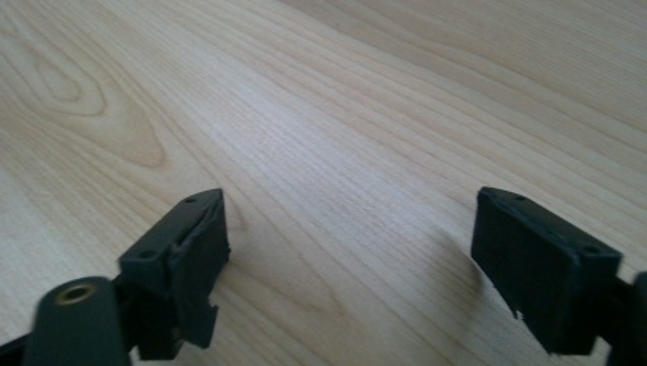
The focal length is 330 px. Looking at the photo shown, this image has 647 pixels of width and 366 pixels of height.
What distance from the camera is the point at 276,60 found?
14.6cm

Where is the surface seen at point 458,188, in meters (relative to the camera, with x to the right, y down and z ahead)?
(0.049, 0.002, 0.119)

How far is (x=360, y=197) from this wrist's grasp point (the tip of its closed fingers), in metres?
0.006

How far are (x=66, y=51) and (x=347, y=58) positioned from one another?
0.124 m

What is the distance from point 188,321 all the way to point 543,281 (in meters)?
0.071

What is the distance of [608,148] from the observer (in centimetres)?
12.9

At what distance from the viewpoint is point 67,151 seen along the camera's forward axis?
12.1cm

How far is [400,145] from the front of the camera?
126 mm

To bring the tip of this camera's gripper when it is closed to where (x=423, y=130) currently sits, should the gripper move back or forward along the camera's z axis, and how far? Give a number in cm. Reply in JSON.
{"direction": "forward", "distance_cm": 1.8}

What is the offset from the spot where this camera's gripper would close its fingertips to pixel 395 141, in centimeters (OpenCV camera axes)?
(1.9, -2.3, 1.5)

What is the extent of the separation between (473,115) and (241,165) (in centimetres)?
9.4

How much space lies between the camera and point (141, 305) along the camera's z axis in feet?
0.198

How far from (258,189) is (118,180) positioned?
0.050 metres

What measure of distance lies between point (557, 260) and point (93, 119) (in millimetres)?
154

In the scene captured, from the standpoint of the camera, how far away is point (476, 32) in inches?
6.24

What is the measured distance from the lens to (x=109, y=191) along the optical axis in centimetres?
11.4

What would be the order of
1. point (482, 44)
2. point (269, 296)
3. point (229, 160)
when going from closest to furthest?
point (269, 296) < point (229, 160) < point (482, 44)

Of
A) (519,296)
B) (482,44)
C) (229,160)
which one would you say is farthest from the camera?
(482,44)

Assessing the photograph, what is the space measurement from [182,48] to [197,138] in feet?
0.170

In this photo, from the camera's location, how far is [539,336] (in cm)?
6.7

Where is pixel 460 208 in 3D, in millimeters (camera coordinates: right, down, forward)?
(48, 9, 115)

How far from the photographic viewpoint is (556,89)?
0.142 m

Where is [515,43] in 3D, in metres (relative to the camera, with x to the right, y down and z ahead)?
(0.091, -0.066, 0.156)

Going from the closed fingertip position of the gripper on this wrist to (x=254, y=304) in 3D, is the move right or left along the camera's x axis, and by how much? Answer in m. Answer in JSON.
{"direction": "left", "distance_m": 0.029}

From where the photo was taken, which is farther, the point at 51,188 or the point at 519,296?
the point at 51,188

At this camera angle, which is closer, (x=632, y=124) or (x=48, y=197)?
(x=48, y=197)

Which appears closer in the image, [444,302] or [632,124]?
[444,302]
